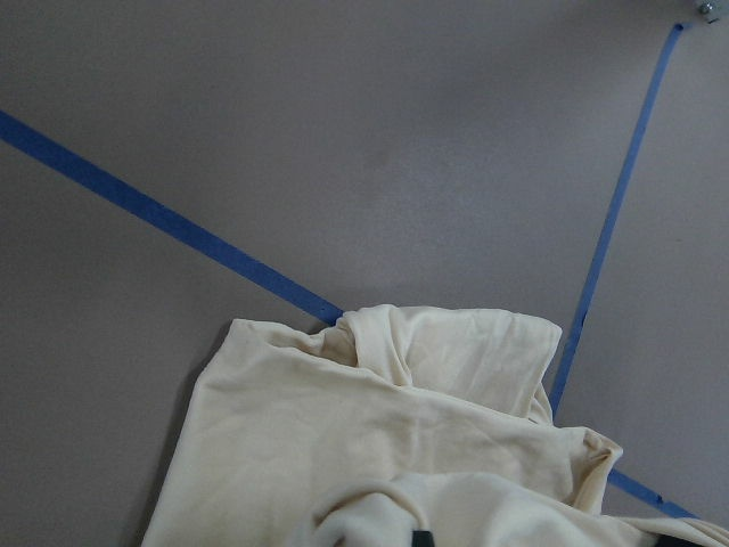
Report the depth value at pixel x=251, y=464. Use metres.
0.231 m
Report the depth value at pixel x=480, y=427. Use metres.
0.294 m
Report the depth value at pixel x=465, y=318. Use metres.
0.287 m
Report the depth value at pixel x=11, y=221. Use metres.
0.206 m
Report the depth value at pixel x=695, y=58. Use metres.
0.435 m
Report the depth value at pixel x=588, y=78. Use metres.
0.371 m
